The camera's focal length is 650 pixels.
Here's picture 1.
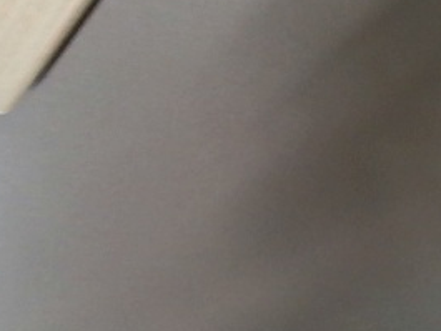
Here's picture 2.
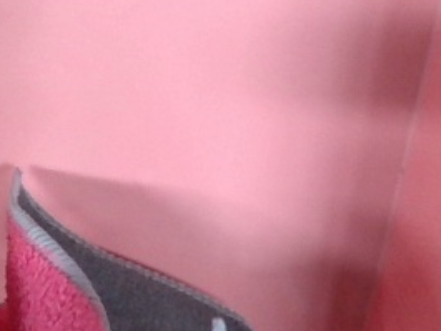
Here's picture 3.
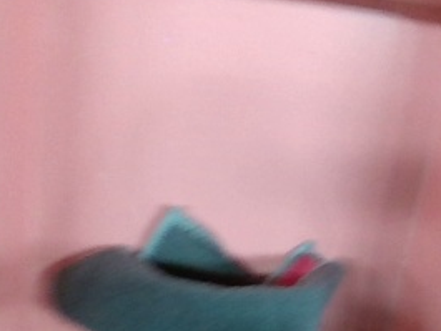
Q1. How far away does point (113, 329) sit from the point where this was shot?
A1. 33.4 centimeters

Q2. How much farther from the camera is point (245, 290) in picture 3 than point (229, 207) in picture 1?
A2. 6.7 centimeters

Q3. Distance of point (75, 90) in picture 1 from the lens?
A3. 24.4 centimeters

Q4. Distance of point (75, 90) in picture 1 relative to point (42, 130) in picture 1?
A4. 2.8 centimeters

